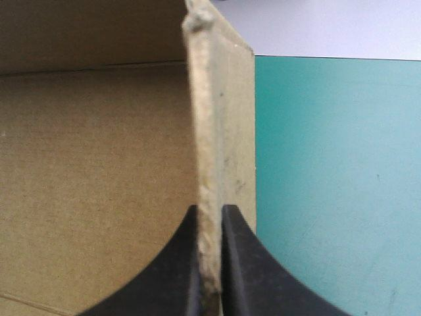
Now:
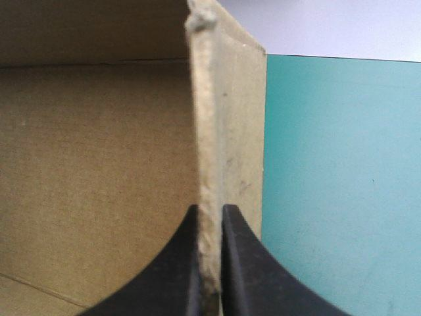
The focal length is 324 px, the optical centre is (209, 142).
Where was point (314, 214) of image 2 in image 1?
[320, 208]
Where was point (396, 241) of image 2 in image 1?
[400, 233]
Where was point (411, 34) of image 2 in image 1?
[416, 34]
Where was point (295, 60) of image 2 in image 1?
[301, 61]
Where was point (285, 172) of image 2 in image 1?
[291, 169]
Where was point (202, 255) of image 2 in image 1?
on the gripper
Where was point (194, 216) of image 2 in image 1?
on the gripper
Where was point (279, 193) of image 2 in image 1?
[286, 188]
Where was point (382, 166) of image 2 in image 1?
[386, 162]
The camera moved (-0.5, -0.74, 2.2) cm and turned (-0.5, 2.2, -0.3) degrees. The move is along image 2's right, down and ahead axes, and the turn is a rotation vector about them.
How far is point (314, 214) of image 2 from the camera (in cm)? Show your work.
Same point in image 1: (320, 208)
Lens distortion: small
Corrected for the turn = (320, 208) rotated by (0.5, -2.2, 0.3) degrees = (306, 205)
Disparity in y = 205 - 214 = -9 px, too small to triangulate
Estimated depth ~ 41.4 cm
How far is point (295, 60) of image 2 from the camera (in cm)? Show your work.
Same point in image 1: (301, 61)
Lens distortion: small
Corrected for the turn = (301, 61) rotated by (0.5, -2.2, 0.3) degrees = (288, 59)
Disparity in x = 288 - 295 = -7 px, too small to triangulate
Estimated depth ~ 55.2 cm
